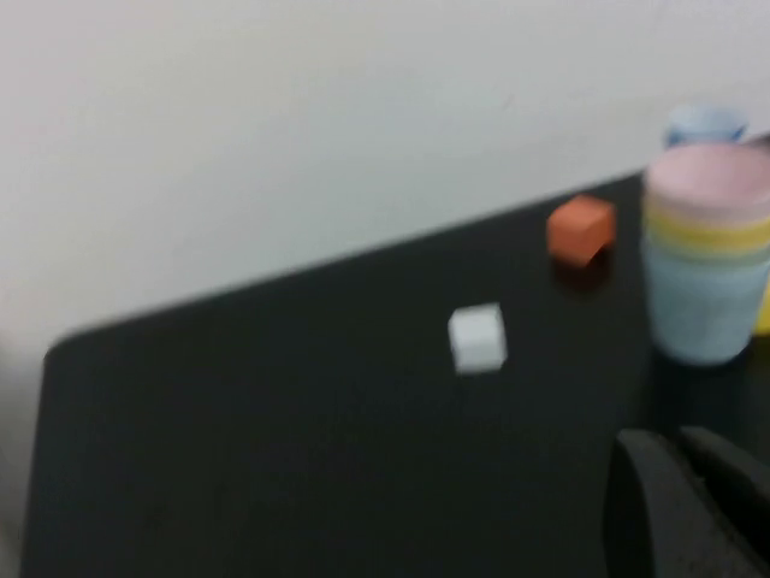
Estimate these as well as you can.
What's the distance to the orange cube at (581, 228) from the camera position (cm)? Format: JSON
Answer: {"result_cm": 60.5}
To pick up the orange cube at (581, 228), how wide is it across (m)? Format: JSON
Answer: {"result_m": 0.058}
